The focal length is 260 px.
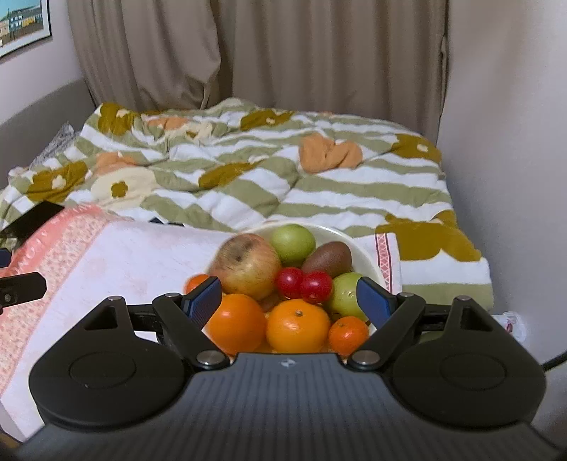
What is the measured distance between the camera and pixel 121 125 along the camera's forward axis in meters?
0.977

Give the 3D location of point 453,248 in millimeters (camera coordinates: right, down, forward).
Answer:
(310, 55, 426)

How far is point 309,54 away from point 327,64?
0.106 metres

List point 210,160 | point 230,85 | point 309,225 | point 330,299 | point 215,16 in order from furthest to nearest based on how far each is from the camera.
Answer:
point 230,85
point 215,16
point 210,160
point 309,225
point 330,299

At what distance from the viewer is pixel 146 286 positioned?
30.5 centimetres

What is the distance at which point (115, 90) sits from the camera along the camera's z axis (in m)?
1.296

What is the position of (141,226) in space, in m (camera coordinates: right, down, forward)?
(-0.246, 0.012, 0.402)

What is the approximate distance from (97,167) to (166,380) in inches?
45.02

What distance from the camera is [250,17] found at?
3.297 ft

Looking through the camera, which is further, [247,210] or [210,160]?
[210,160]

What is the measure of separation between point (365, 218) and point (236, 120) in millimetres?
793

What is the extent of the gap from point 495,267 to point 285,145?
2.673 ft

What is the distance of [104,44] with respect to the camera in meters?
1.061

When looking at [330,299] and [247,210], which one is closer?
[330,299]

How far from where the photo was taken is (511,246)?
531 millimetres

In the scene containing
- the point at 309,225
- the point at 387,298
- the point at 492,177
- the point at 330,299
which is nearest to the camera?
the point at 387,298

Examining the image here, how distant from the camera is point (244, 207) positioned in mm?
657

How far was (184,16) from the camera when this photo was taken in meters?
0.944

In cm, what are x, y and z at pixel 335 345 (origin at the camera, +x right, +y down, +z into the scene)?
(4.1, 10.9, 20.8)

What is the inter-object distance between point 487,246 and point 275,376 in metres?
0.883

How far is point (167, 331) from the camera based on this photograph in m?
0.070

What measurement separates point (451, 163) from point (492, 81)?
1.452 ft

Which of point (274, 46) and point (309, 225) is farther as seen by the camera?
point (274, 46)
